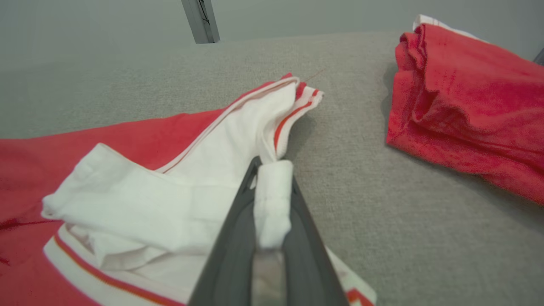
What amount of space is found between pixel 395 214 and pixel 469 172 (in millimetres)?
52

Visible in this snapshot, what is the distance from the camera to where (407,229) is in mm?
112

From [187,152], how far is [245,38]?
1.780 feet

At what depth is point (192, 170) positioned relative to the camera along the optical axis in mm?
134

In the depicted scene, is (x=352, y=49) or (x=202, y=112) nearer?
(x=202, y=112)

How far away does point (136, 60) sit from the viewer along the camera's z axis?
274 mm

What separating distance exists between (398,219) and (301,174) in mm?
61

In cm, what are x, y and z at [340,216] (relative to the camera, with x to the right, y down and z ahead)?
(4.0, 3.7, 11.8)

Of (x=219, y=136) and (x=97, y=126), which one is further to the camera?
(x=97, y=126)

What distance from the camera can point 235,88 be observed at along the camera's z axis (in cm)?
20.4

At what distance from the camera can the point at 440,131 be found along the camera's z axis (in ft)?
0.405

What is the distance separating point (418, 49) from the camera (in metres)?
0.159

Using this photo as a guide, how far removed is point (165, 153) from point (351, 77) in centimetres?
18.0

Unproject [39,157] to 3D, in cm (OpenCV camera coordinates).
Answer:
(-17.9, 0.6, 15.4)

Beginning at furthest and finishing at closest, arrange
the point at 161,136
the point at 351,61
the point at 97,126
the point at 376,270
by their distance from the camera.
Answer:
1. the point at 351,61
2. the point at 97,126
3. the point at 161,136
4. the point at 376,270

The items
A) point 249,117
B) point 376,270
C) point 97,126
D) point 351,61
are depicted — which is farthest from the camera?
point 351,61

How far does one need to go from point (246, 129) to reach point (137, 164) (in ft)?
0.260

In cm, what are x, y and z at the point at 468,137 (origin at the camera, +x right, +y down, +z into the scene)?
(11.3, -0.7, 11.6)

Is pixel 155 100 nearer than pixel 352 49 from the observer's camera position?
Yes

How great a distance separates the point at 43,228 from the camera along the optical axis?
0.391ft

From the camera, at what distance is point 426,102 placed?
4.98 inches

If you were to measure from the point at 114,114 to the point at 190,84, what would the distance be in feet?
0.248

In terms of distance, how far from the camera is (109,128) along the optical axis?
0.569 feet
